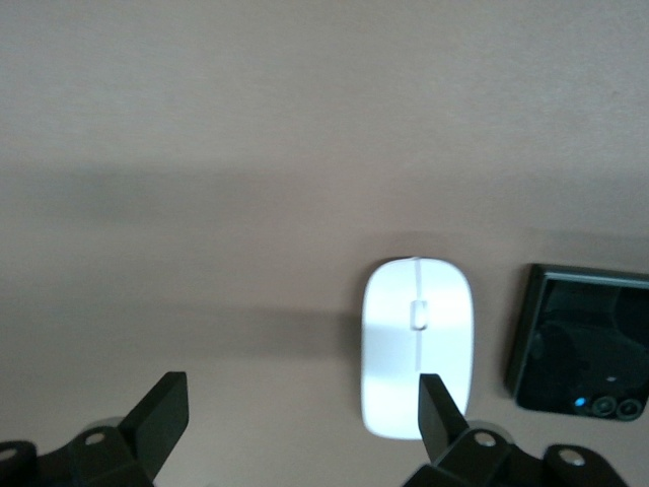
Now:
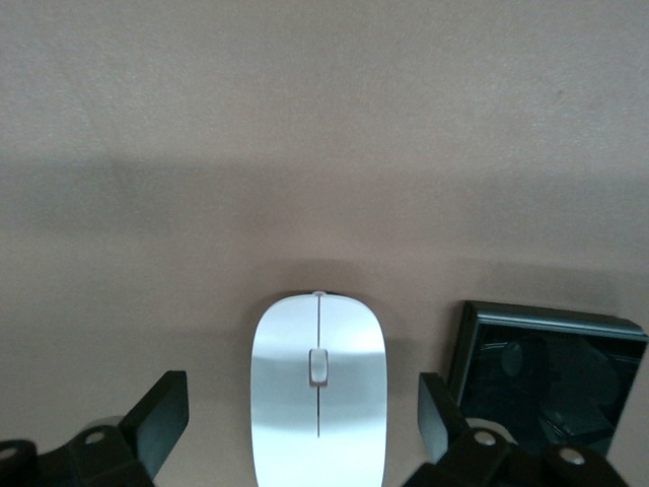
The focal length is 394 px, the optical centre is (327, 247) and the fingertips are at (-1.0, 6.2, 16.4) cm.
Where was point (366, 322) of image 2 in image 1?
[455, 280]
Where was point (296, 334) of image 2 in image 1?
[400, 290]
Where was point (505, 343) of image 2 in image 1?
[567, 295]
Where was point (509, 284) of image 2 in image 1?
[568, 250]
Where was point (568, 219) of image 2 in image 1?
[619, 195]
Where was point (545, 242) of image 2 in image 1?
[599, 215]
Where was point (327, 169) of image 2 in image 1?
[422, 159]
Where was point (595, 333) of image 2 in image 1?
[641, 286]
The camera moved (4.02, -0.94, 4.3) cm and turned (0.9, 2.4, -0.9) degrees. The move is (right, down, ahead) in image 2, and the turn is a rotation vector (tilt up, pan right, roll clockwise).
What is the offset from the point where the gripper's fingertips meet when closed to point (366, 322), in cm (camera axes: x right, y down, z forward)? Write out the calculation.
Same point in image 1: (455, 280)
Lens distortion: small
Corrected for the turn = (455, 280) rotated by (-0.9, -2.4, 0.9) degrees = (437, 288)
Disparity in x = 437 - 366 = 71 px
Pixels from centre = 437 - 327 = 110 px
Depth = (focal length · move right - pixels from centre · move ahead) / disparity = (394 · 4.02 - 110 · 4.3) / 71 = (1583.88 - 473) / 71 = 1110.88 / 71 = 15.6 cm
Right of the camera = (x - centre x) · depth / focal length = (366 - 327) · 15.6 / 394 = 1.5 cm
Down from the camera = (y - centre y) · depth / focal length = (322 - 247) · 15.6 / 394 = 3.0 cm
Offset = (right, down, depth) - fingertips = (1.5, 3.0, 15.6) - (-1.0, 6.2, 16.4) = (2.5, -3.2, -0.8) cm
If I closed now, would that point be between the fingertips? no
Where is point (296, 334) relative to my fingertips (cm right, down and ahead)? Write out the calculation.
Same point in image 1: (400, 290)
Lens distortion: small
Corrected for the turn = (400, 290) rotated by (-0.9, -2.4, 0.9) degrees = (382, 297)
Disparity in x = 382 - 296 = 86 px
Pixels from centre = 382 - 327 = 55 px
Depth = (focal length · move right - pixels from centre · move ahead) / disparity = (394 · 4.02 - 55 · 4.3) / 86 = (1583.88 - 236.5) / 86 = 1347.38 / 86 = 15.7 cm
Right of the camera = (x - centre x) · depth / focal length = (296 - 327) · 15.7 / 394 = -1.2 cm
Down from the camera = (y - centre y) · depth / focal length = (334 - 247) · 15.7 / 394 = 3.5 cm
Offset = (right, down, depth) - fingertips = (-1.2, 3.5, 15.7) - (-1.0, 6.2, 16.4) = (-0.2, -2.7, -0.7) cm
If I closed now, would that point be between the fingertips? no
